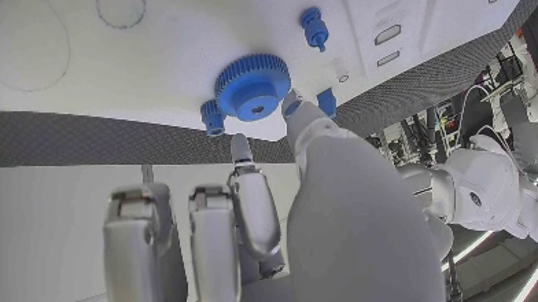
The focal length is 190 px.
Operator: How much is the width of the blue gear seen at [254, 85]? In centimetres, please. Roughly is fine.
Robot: 6 cm
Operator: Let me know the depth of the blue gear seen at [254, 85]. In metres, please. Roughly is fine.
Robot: 0.13 m
